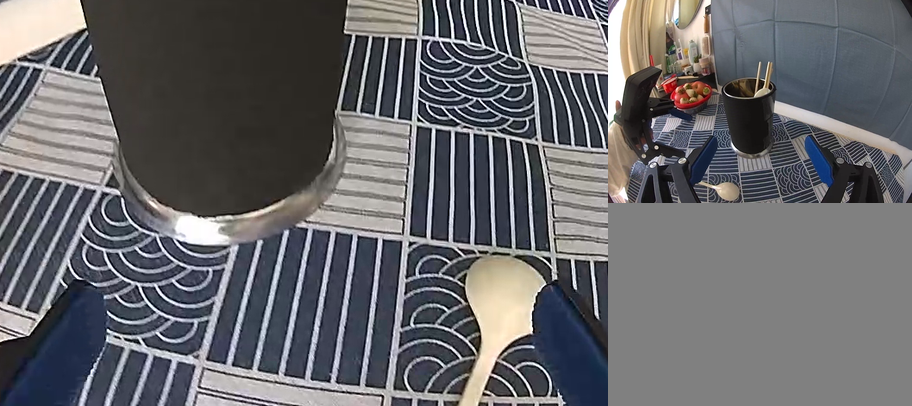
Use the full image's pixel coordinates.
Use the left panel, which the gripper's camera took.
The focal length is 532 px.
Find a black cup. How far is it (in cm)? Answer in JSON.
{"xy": [216, 40], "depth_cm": 16.1}
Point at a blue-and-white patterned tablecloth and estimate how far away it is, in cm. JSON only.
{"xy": [492, 110], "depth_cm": 29.9}
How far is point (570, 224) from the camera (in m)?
0.246
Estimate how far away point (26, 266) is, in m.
0.213
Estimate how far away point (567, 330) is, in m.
0.091
